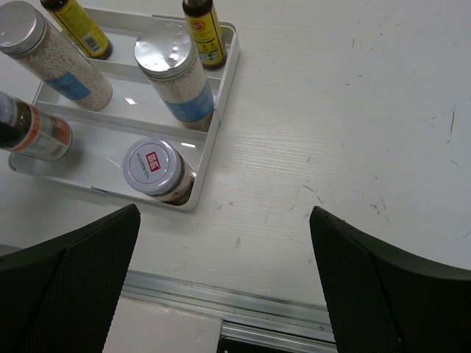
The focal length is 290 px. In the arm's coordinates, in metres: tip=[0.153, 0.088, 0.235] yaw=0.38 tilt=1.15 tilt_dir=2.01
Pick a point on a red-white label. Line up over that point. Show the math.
Red-white label: pixel (152, 161)
Going straight down, the gripper lands at: (253, 238)
Error right in the image ≈ -0.100 m
Error up in the image ≈ 0.074 m
Image right, in the arm's axes = (cos(yaw), sin(yaw)) = (cos(0.38), sin(0.38)) = (0.929, 0.371)
Image up, in the arm's axes = (-sin(yaw), cos(yaw)) = (-0.371, 0.929)
Move = error right × image right + error up × image up = -0.100 × (0.929, 0.371) + 0.074 × (-0.371, 0.929) = (-0.120, 0.032) m
Goal = tip + move = (0.153, 0.088) + (-0.120, 0.032) = (0.033, 0.120) m
Distance to move = √((-0.120)² + 0.032²) = 0.124 m
Lined up already (within 0.02 m)? 0.124 ≥ 0.02, so no
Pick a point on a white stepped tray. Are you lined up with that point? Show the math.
White stepped tray: pixel (135, 115)
Going straight down, the gripper lands at: (253, 238)
Error right in the image ≈ -0.176 m
Error up in the image ≈ 0.180 m
Image right, in the arm's axes = (cos(yaw), sin(yaw)) = (cos(0.38), sin(0.38)) = (0.929, 0.371)
Image up, in the arm's axes = (-sin(yaw), cos(yaw)) = (-0.371, 0.929)
Move = error right × image right + error up × image up = -0.176 × (0.929, 0.371) + 0.180 × (-0.371, 0.929) = (-0.230, 0.102) m
Goal = tip + move = (0.153, 0.088) + (-0.230, 0.102) = (-0.077, 0.190) m
Distance to move = √((-0.230)² + 0.102²) = 0.252 m
Lined up (within 0.02 m)? 0.252 ≥ 0.02, so no
